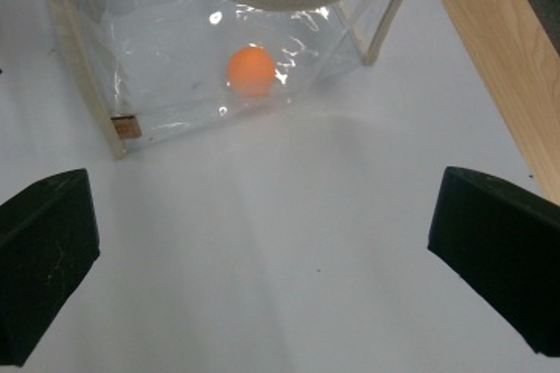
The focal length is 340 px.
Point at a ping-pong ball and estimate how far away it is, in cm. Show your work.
Pixel: (252, 66)
Endpoints: (251, 47), (251, 97)
Size in pixels = 97 - 47 = 50 px
True size ≈ 4.6 cm
Distance = focal length * true size / size in pixels = 340 * 4.6 / 50 = 31.3 cm
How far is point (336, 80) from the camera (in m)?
0.305
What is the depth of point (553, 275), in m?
0.062
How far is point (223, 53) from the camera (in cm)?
31.1
